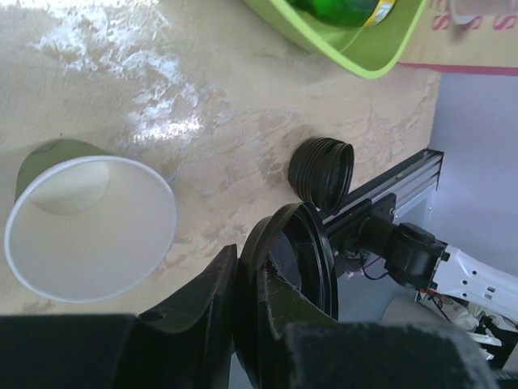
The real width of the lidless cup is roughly 0.087 metres.
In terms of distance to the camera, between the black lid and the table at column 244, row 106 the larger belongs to the table.
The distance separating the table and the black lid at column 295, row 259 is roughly 0.209 metres.
